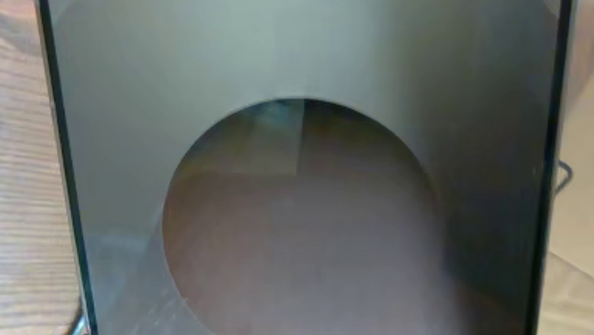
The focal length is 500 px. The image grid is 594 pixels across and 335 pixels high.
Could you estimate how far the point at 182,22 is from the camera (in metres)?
0.080

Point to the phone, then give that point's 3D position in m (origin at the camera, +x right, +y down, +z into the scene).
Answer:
(307, 235), at (0.002, 0.012, 0.085)

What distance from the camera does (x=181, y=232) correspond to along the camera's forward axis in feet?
0.284

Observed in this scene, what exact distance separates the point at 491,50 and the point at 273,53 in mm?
33

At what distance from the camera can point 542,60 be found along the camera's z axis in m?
0.076

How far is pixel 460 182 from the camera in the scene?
0.266 feet

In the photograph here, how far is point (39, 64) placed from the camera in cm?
24.1

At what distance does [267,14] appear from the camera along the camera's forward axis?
0.078 meters

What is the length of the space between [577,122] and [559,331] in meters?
0.351

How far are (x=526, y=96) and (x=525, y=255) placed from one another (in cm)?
2.7

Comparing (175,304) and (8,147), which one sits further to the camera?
(8,147)

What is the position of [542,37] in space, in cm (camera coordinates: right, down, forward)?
(3.7, -2.0, 7.6)

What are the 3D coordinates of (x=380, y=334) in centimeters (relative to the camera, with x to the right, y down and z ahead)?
(1.5, 3.0, 8.8)

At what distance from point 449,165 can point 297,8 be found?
34 millimetres

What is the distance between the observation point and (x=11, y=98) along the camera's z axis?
240 mm

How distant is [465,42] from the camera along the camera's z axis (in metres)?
0.076

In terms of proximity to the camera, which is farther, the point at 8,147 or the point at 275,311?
the point at 8,147

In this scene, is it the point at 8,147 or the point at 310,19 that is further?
the point at 8,147
